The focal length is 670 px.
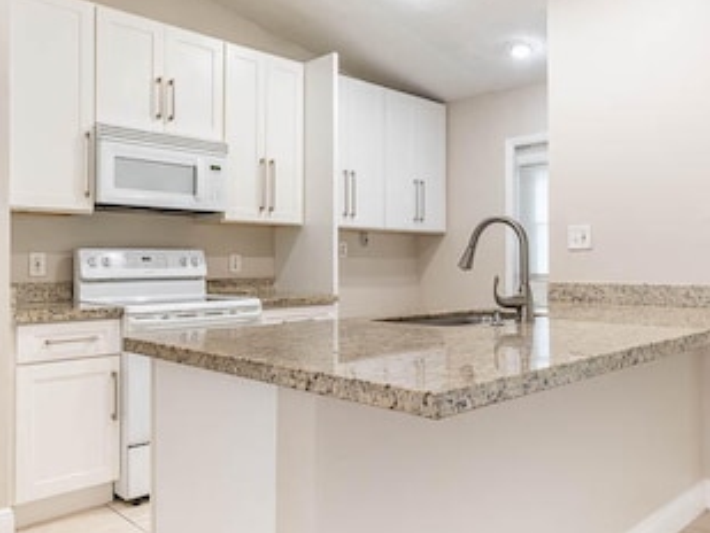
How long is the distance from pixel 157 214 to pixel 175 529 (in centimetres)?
235

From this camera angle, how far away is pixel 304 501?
1.30 m

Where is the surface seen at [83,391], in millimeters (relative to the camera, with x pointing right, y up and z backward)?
(-1172, -538, -2902)

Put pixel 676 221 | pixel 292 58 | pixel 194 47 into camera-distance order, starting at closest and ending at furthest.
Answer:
pixel 676 221 → pixel 194 47 → pixel 292 58

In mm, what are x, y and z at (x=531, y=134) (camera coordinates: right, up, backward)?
(1185, 890, -4526)

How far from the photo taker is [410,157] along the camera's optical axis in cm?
471

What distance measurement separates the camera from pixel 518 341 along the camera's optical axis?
1549 millimetres

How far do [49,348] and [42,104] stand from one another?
106 cm

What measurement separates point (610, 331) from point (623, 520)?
37.5 inches

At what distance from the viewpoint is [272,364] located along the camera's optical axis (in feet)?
3.78

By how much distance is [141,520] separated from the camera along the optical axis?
9.29 ft

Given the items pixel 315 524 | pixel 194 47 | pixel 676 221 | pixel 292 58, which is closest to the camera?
pixel 315 524

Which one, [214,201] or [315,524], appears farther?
[214,201]

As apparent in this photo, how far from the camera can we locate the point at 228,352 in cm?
129

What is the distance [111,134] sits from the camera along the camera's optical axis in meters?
3.11

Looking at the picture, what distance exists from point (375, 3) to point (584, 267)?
1818 mm

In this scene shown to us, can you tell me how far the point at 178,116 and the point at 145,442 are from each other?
5.25ft

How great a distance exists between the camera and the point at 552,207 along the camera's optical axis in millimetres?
3286

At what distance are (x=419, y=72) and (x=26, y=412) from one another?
3144mm

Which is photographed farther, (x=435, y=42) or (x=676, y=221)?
(x=435, y=42)

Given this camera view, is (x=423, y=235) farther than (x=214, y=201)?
Yes

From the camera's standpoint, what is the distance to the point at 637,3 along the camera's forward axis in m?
3.00

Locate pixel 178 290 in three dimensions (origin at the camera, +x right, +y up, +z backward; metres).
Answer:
(-0.95, -0.13, -3.59)
